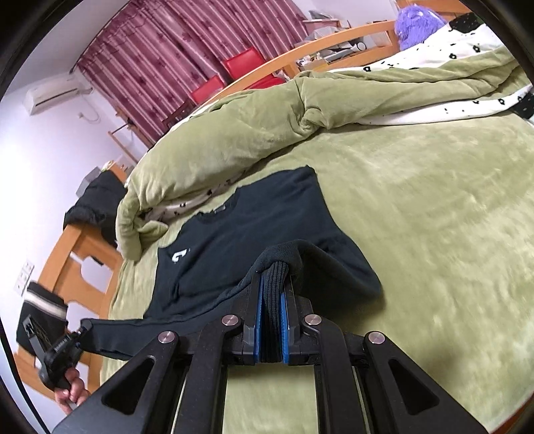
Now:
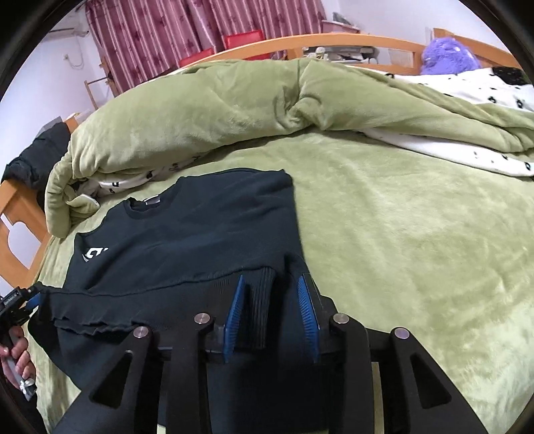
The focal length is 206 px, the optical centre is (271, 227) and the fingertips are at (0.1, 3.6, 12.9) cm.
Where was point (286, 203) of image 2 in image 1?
[313, 183]
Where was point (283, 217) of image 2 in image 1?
[313, 191]
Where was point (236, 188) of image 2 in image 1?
[279, 183]
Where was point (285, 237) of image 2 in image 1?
[316, 203]
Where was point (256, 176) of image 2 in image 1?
[290, 173]
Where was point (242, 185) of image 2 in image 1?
[282, 181]
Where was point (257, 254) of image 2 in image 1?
[300, 213]
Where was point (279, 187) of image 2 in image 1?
[307, 176]
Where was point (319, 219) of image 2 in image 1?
[334, 188]
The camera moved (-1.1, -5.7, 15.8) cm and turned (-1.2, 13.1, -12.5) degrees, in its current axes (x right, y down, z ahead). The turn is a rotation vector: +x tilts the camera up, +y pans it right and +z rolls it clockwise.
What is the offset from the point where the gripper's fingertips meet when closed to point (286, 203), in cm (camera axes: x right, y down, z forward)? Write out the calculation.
Same point in image 1: (313, 183)
Lens distortion: too large to triangulate
Estimated depth ≈ 25.9 cm
Right of the camera = (x - centre x) · depth / focal length = (286 - 271) · 25.9 / 206 = 1.9 cm
Down from the camera = (y - centre y) · depth / focal length = (203 - 227) · 25.9 / 206 = -3.0 cm
Offset = (right, down, depth) - fingertips = (1.9, -3.0, 25.9) - (0.1, 3.6, 12.9) = (1.8, -6.6, 13.0) cm
Is that point where the fingertips would close? no
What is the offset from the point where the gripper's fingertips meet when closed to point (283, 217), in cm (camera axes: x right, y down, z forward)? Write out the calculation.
Same point in image 1: (313, 191)
Lens distortion: too large to triangulate
Estimated depth ≈ 24.3 cm
Right of the camera = (x - centre x) · depth / focal length = (283 - 271) · 24.3 / 206 = 1.4 cm
Down from the camera = (y - centre y) · depth / focal length = (217 - 227) · 24.3 / 206 = -1.2 cm
Offset = (right, down, depth) - fingertips = (1.4, -1.2, 24.3) - (0.1, 3.6, 12.9) = (1.3, -4.8, 11.4) cm
Is that point where the fingertips would close? no
